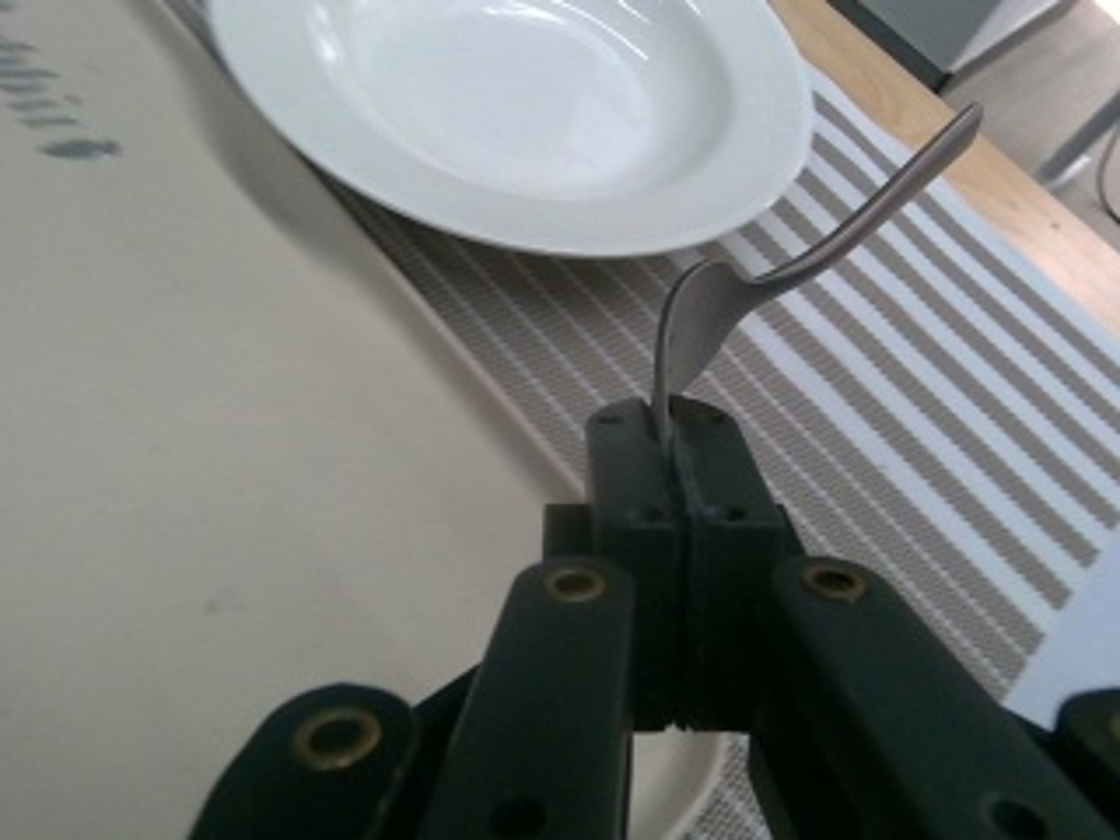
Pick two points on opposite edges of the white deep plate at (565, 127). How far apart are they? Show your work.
True span ≈ 17.6 cm
Edges: (278, 127), (810, 127)
Span in pixels = 810 − 278 = 532 px
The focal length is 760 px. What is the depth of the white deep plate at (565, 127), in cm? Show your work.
Depth = focal length × true span ÷ span in pixels = 760 × 17.6 ÷ 532 = 25.1 cm
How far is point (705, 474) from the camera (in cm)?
9.2
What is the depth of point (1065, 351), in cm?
30.7
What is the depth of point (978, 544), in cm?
24.9
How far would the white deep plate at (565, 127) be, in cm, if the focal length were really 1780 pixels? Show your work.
Depth = focal length × true span ÷ span in pixels = 1780 × 17.6 ÷ 532 = 58.9 cm
